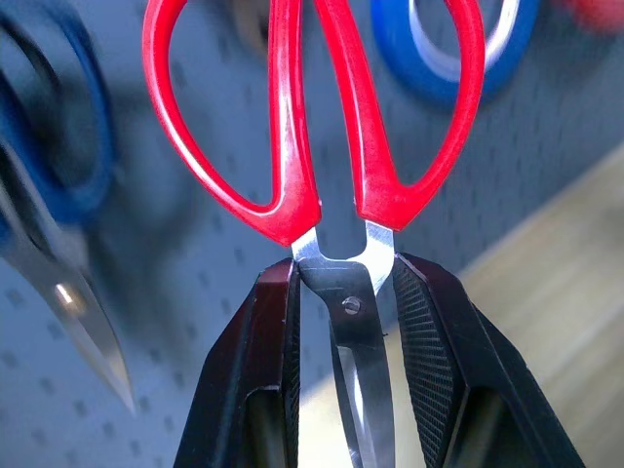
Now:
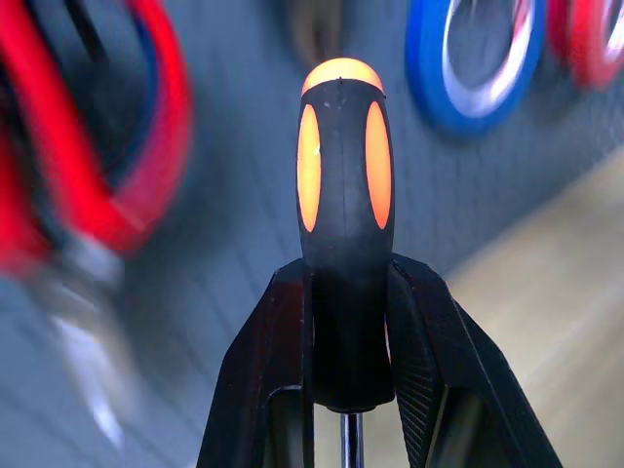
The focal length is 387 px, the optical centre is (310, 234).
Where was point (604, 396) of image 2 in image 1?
out of view
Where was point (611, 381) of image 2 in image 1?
out of view
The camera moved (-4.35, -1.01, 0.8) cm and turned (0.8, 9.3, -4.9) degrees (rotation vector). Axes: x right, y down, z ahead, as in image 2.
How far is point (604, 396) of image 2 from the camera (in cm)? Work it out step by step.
Match in image 1: out of view, so can't triangulate
Estimated depth ≈ 23.2 cm
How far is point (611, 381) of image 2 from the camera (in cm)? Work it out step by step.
Match in image 1: out of view, so can't triangulate
Estimated depth ≈ 23.8 cm
